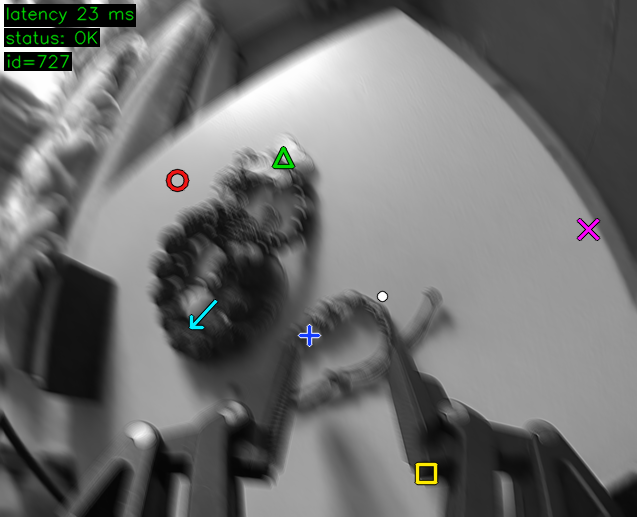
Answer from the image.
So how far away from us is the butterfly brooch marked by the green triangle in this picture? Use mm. 188 mm
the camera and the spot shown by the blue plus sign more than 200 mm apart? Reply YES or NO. NO
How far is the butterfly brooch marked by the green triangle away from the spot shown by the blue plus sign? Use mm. 111 mm
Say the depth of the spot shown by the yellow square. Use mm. 60 mm
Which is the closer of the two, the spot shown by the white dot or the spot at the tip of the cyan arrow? The spot shown by the white dot
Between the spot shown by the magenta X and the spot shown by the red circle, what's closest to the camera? The spot shown by the magenta X
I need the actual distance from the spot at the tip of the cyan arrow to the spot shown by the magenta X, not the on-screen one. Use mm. 203 mm
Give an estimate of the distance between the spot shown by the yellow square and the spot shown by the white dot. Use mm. 80 mm
